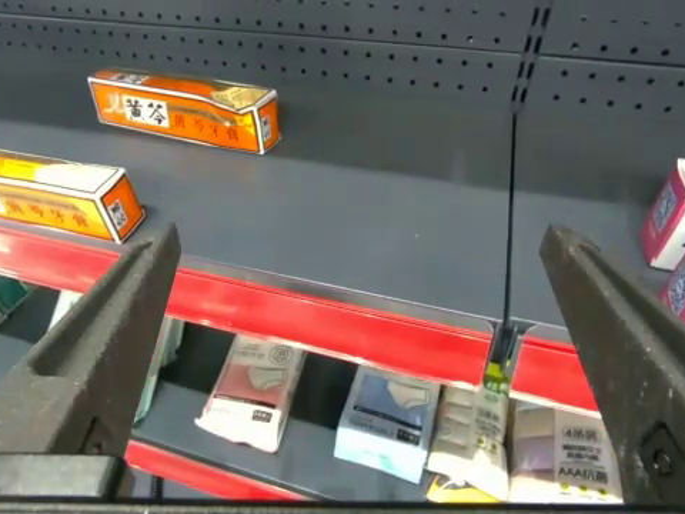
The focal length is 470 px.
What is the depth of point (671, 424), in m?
0.078
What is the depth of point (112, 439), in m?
0.088
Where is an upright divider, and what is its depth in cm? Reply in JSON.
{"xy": [513, 186], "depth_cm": 37.4}
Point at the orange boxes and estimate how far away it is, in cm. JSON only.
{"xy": [17, 186], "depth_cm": 32.2}
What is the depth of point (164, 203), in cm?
37.1
